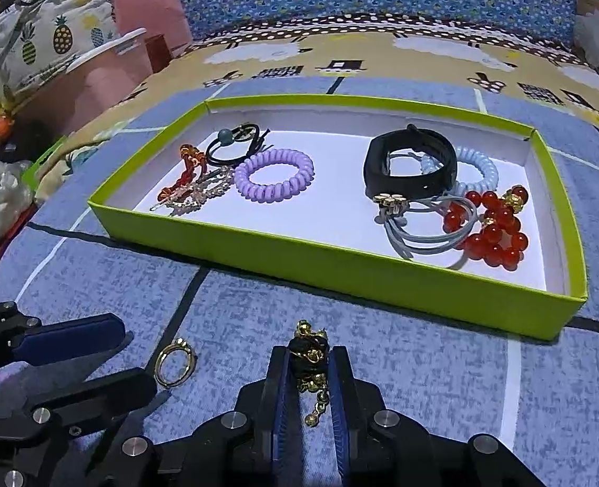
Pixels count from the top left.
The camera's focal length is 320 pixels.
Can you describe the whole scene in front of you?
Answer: A shallow white box with a yellow-green rim sits on a blue-grey cloth with dark and light lines, holding bracelets, hair ties and a black band. Dark gripper jaws are at the near edge, with a small black and gold trinket between the tips and a ring lying to the left. Patterned fabrics and a pinkish container are in the background.
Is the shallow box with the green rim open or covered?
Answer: Open, with no lid on
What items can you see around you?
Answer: I can see a green-rimmed box, a purple coil hair tie, a light blue coil, a black band, a grey hair tie, red beaded bracelets, a ring, and a black and gold trinket.
distance pixel 256,433 and pixel 530,387
(in centimeters)
Answer: 10.8
Tell me how far it is between pixel 63,272 and the black-and-gold trinket at pixel 309,349. (in centimeters)
Answer: 19.0
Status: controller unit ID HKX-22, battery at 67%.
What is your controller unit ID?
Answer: HKX-22
Which of these is closer to the viewer: pixel 63,272 or the black-and-gold trinket at pixel 309,349?
Answer: black-and-gold trinket at pixel 309,349
